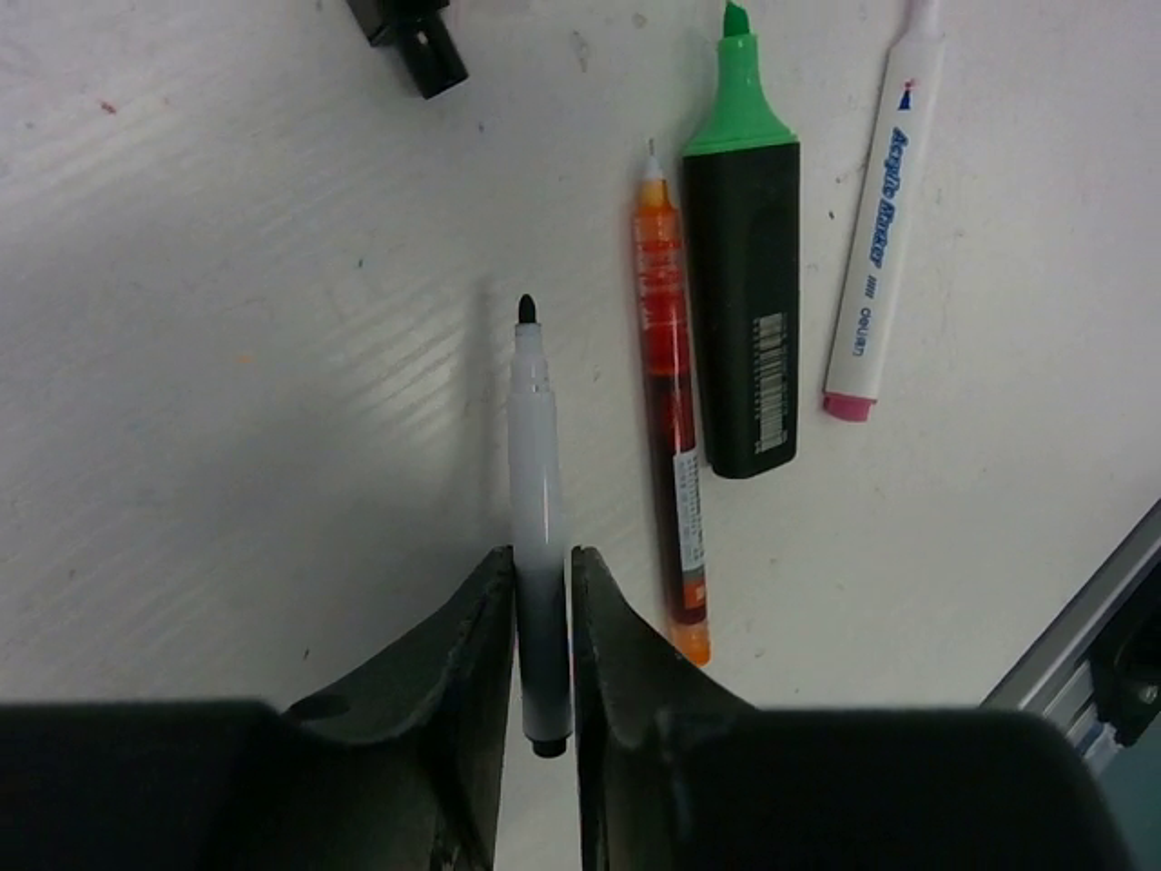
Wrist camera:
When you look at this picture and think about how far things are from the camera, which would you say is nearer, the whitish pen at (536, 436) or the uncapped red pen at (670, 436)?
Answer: The whitish pen
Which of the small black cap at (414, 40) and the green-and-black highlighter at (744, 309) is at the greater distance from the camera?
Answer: The green-and-black highlighter
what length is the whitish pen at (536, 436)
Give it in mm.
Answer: 86 mm
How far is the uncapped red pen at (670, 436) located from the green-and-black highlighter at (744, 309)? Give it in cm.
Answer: 3.2 cm
